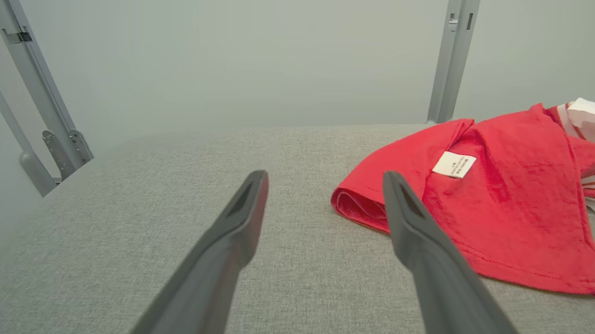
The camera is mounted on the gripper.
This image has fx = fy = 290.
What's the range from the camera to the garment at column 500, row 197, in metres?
Close to 0.244 metres.
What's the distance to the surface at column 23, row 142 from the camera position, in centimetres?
Depth: 68.7 centimetres.
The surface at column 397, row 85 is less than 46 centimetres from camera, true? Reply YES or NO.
NO
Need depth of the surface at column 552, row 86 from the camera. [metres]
Somewhere near 0.690 metres.
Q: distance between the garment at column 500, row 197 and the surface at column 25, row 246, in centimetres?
~44.4 centimetres
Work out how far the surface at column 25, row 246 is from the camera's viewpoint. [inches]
Its depth is about 11.0 inches.
